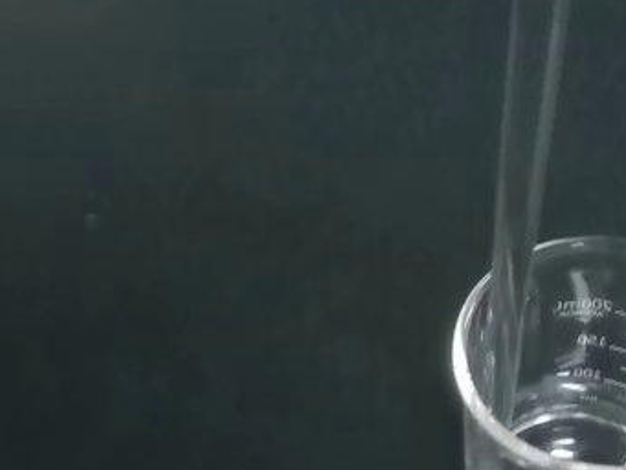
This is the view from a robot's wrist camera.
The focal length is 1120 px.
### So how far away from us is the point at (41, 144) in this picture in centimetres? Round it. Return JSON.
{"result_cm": 47}

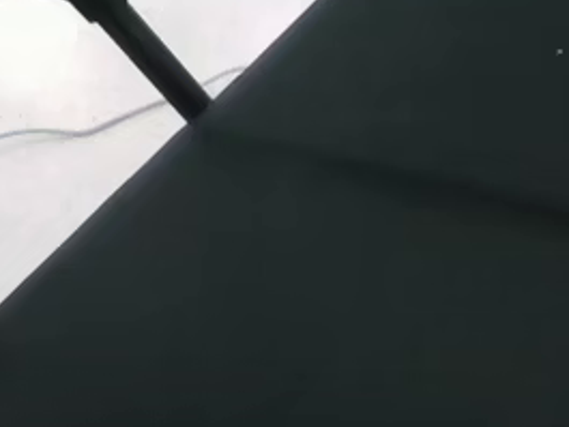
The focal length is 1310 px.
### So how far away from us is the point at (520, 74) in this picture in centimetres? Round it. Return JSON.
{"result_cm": 68}

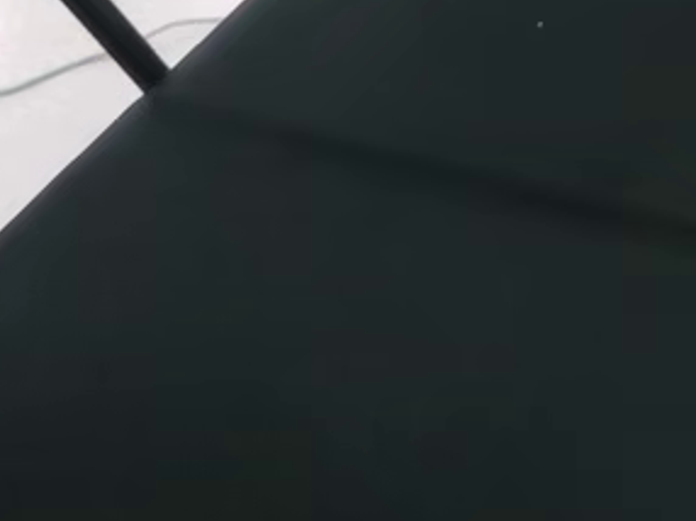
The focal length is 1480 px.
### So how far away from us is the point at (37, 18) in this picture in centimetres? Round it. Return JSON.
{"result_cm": 211}

